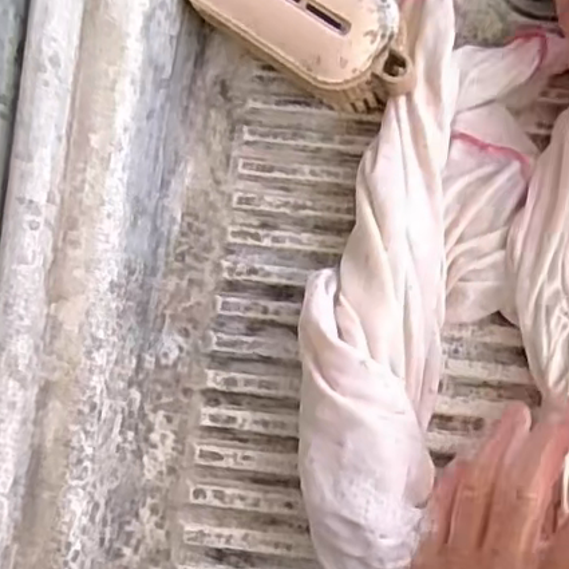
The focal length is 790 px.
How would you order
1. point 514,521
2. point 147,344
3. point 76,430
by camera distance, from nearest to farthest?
1. point 514,521
2. point 76,430
3. point 147,344

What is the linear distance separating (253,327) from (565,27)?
211 mm

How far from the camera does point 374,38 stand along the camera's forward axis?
38.1cm

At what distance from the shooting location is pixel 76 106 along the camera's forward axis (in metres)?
0.381

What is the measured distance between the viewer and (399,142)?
0.379 metres

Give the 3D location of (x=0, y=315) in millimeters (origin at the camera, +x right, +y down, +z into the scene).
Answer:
(-121, 14, 354)

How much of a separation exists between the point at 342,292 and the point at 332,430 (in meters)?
0.065

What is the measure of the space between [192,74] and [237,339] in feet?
0.493

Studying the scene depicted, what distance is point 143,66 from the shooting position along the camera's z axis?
0.392 metres

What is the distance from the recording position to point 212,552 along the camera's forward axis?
1.244ft

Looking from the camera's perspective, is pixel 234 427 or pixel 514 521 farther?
pixel 234 427

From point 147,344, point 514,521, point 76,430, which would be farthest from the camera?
point 147,344

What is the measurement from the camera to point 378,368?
34.6 centimetres

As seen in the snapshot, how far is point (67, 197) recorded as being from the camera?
0.377m

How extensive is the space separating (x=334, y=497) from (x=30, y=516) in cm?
13.8

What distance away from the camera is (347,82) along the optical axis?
0.385 metres

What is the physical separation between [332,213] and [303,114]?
0.059 metres

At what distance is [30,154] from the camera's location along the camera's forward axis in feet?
1.187

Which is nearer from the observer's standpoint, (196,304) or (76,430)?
(76,430)

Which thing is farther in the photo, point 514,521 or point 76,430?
point 76,430

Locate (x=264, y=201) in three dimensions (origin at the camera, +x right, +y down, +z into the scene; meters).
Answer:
(-0.010, -0.043, 0.419)

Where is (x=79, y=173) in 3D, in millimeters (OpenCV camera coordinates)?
(-93, -51, 380)

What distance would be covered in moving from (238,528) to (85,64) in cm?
23.0
